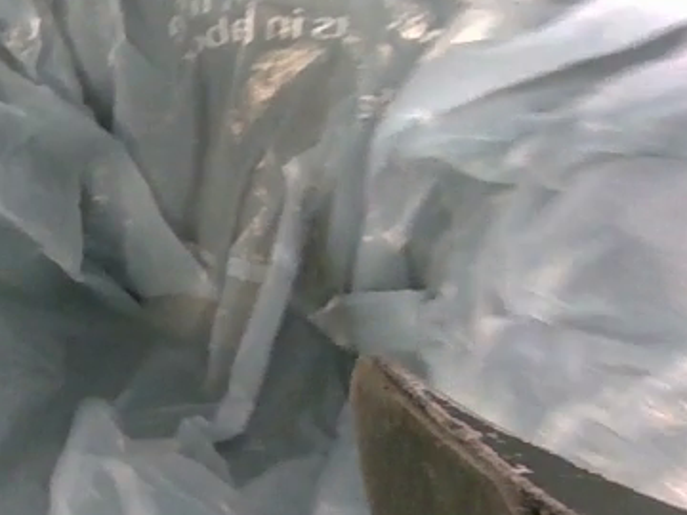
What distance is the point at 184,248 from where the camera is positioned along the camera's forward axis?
0.364 meters

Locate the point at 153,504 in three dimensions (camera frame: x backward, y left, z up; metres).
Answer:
(-0.220, 0.052, -0.068)

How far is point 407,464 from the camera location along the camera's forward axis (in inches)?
4.77

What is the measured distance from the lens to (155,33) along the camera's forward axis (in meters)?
0.285

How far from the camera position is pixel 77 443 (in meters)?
0.245

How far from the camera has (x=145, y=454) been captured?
24.8 centimetres

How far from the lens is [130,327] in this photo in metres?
0.365

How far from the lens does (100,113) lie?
1.000 ft

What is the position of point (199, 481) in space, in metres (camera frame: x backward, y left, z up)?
(-0.241, 0.043, -0.067)

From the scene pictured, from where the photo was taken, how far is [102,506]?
0.216 meters

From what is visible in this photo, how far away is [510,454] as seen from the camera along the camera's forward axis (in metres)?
0.103

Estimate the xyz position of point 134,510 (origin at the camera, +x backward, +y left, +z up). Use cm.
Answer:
(-21.7, 5.6, -6.9)
